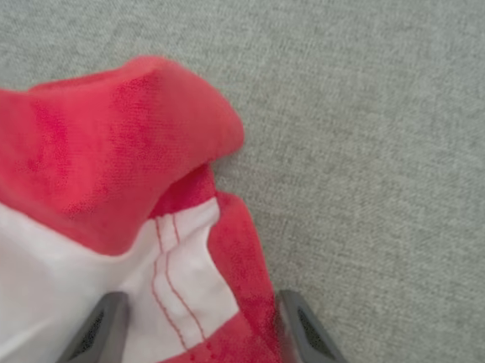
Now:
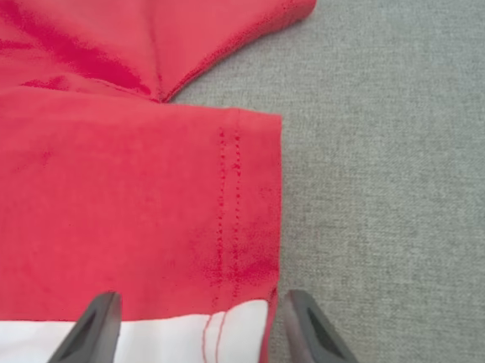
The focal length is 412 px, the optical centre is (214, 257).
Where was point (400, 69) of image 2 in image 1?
out of view
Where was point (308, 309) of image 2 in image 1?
on the gripper
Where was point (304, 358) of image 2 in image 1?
on the gripper
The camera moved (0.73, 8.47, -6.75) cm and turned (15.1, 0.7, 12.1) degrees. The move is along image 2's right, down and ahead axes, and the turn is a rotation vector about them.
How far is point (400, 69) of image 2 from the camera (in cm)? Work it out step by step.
In image 1: out of view, so can't triangulate
Estimated depth ~ 16.9 cm
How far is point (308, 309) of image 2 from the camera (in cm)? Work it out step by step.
In image 1: it moves with the camera, so can't triangulate
Estimated depth ~ 9.6 cm
